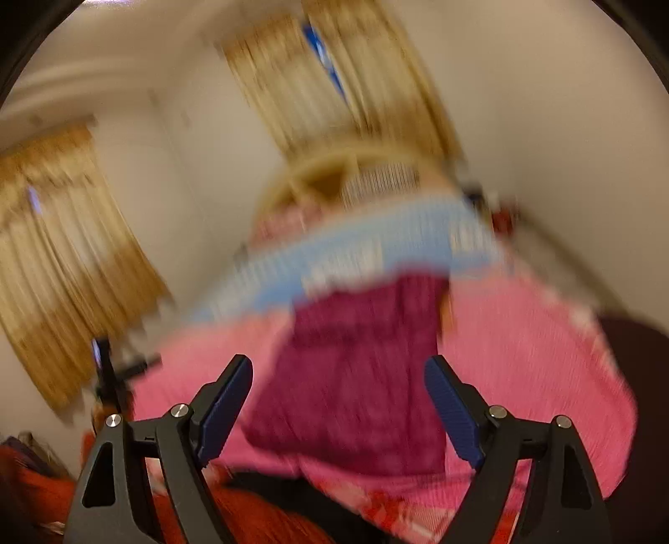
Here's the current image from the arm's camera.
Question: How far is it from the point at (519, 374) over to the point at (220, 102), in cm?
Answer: The distance is about 287.8 centimetres.

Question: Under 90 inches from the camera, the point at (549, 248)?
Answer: yep

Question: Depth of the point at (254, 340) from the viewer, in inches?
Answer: It's 33.5 inches away.

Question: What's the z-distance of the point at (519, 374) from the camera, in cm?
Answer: It's about 34.6 centimetres away.

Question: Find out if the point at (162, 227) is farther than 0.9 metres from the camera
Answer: yep

